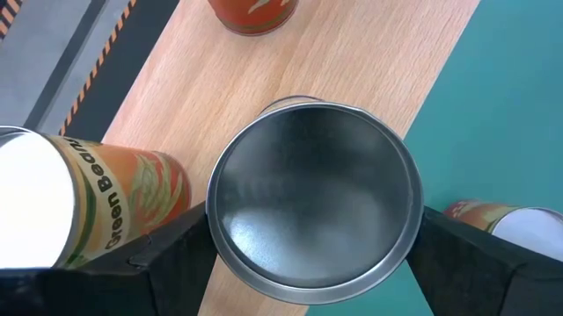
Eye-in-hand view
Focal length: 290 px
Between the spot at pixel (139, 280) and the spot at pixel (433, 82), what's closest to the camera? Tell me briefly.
Should be the spot at pixel (139, 280).
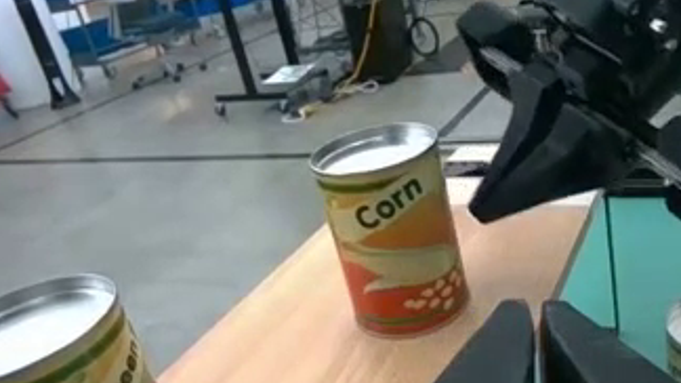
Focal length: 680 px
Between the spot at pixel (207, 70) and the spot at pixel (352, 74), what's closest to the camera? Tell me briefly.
Should be the spot at pixel (352, 74).
